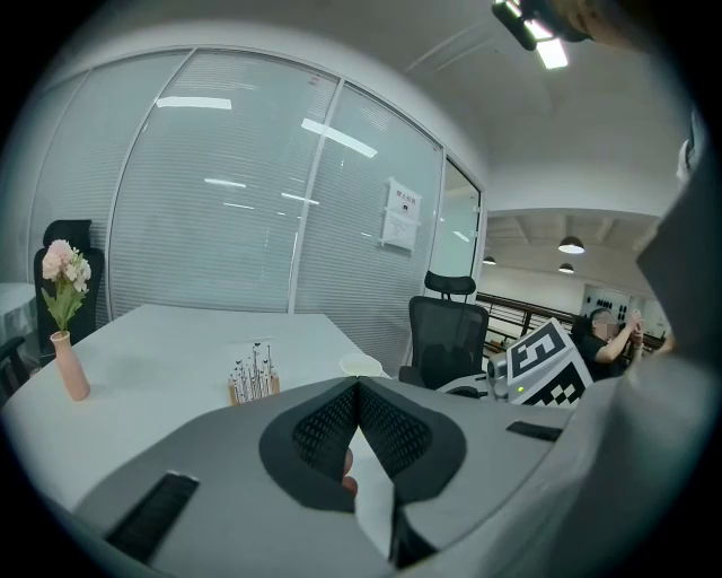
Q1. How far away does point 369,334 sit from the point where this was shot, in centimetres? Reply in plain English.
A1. Relative to the camera, point 369,334 sits at a depth of 124.9 centimetres.

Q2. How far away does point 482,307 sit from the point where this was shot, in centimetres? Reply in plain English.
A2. Relative to the camera, point 482,307 sits at a depth of 96.9 centimetres.

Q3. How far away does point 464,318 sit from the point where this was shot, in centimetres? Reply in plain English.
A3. Relative to the camera, point 464,318 sits at a depth of 96.6 centimetres.

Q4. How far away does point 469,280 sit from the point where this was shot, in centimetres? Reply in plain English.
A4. Relative to the camera, point 469,280 sits at a depth of 103.7 centimetres.

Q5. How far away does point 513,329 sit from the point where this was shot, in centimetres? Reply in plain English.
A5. Relative to the camera, point 513,329 sits at a depth of 273.1 centimetres.

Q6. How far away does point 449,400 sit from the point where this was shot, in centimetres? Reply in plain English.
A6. Relative to the camera, point 449,400 sits at a depth of 6.2 centimetres.

